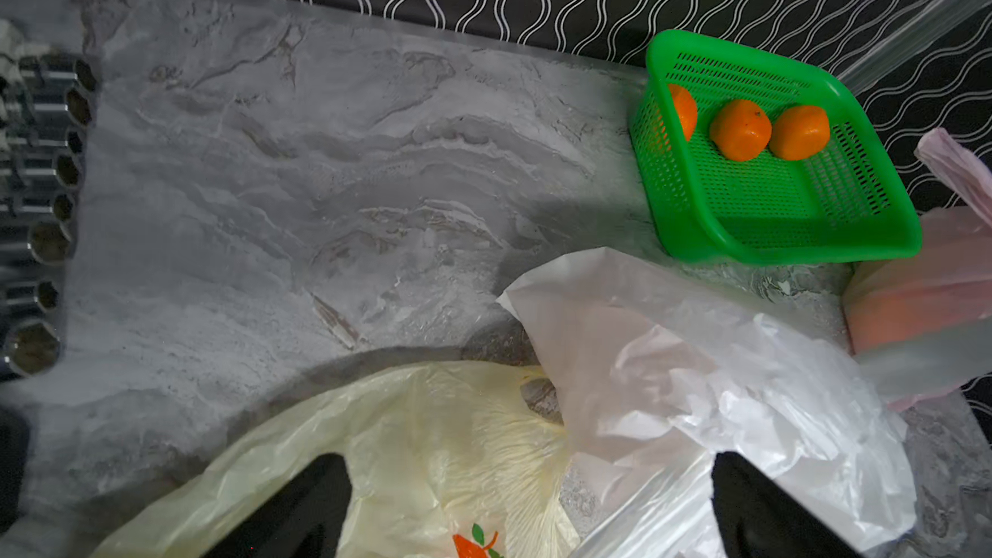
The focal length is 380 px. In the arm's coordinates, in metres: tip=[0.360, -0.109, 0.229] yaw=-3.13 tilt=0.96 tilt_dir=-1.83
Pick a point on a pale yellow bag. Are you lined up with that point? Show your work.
Pale yellow bag: pixel (411, 470)
Going straight down, the gripper lands at: (435, 463)
Gap right in the picture ≈ -0.015 m
Gap up in the picture ≈ -0.004 m
Picture right, in the arm's axes = (cos(yaw), sin(yaw)) = (cos(-3.13), sin(-3.13)) = (-1.000, -0.012)
Picture up, in the arm's axes = (-sin(yaw), cos(yaw)) = (0.012, -1.000)
Move = gap right × picture right + gap up × picture up = -0.015 × (-1.000, -0.012) + (-0.004) × (0.012, -1.000) = (0.015, 0.004) m
New position = tip + move = (0.360, -0.109) + (0.015, 0.004) = (0.375, -0.105) m
Distance to move = √(0.015² + 0.004²) = 0.016 m
Lined up (within 0.02 m)? 0.016 < 0.02, so yes
